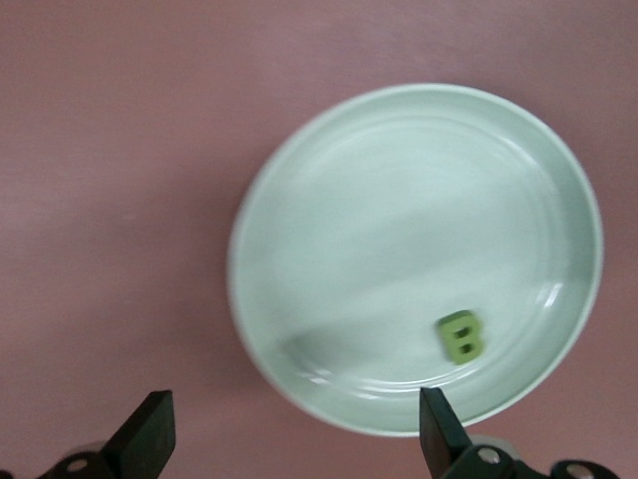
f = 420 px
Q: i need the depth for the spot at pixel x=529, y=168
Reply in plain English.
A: Depth: 22.1 cm.
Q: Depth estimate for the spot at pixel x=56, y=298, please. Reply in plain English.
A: 25.0 cm.
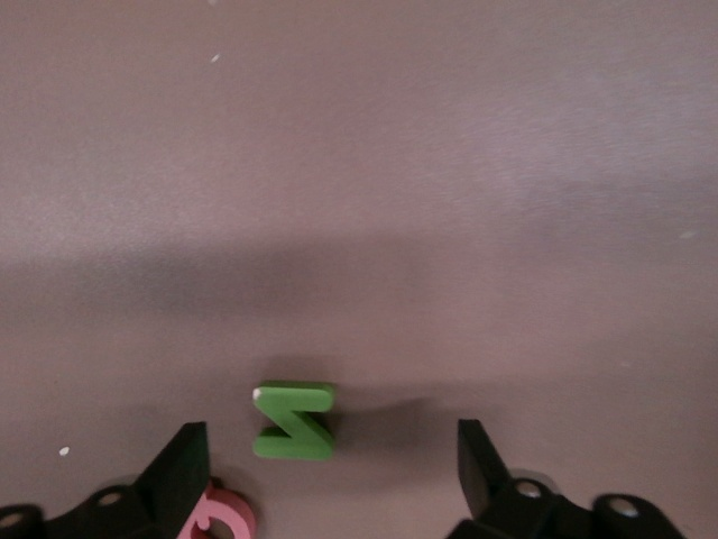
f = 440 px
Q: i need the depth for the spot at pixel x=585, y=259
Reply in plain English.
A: Depth: 16.2 cm.
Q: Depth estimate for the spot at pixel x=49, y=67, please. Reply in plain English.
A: 16.9 cm.
